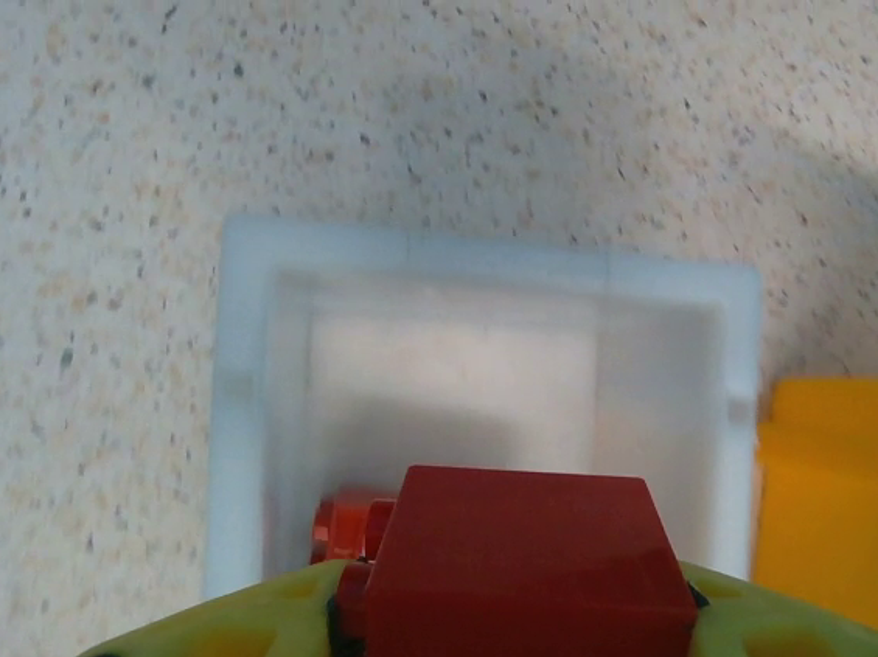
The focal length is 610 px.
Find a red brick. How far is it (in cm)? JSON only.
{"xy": [527, 590], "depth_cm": 7.0}
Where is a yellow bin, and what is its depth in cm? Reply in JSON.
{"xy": [853, 513], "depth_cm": 18.4}
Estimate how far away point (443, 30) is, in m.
0.209
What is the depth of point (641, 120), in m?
0.224
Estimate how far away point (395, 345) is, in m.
0.201
